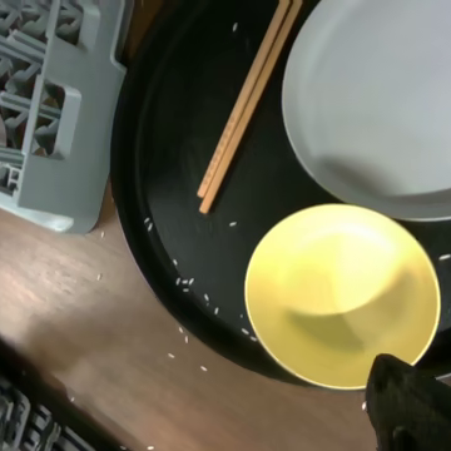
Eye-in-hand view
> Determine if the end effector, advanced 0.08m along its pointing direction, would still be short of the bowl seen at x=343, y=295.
Yes
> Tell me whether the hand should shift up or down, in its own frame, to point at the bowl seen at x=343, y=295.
Down
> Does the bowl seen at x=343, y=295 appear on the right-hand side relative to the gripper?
Yes
